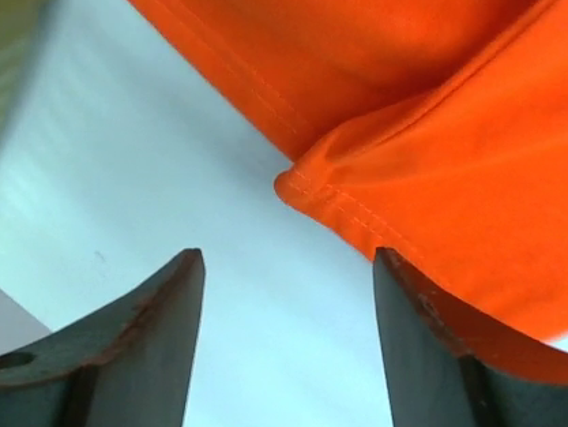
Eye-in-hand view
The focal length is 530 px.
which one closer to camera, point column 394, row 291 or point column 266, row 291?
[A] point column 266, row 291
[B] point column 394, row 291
B
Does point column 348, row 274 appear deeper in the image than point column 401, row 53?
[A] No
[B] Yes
B
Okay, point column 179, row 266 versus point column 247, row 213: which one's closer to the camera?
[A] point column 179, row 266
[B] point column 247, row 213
A
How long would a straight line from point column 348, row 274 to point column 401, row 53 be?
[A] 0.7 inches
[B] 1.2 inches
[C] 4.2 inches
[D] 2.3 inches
C
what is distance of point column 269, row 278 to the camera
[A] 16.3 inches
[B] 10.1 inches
B
